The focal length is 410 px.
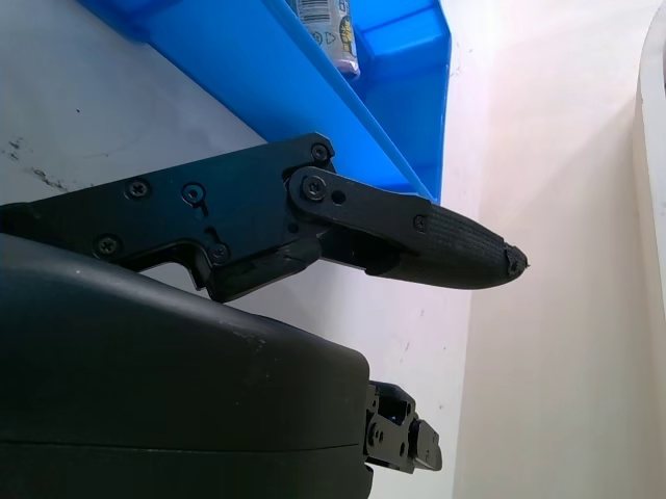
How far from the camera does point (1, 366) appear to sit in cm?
4.6
